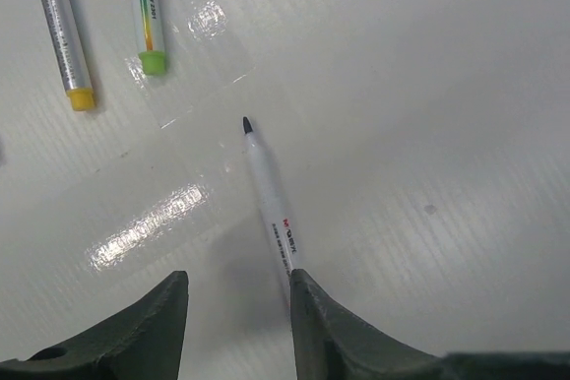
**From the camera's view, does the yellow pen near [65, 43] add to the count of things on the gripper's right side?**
no

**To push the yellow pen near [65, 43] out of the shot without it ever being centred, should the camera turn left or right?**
right

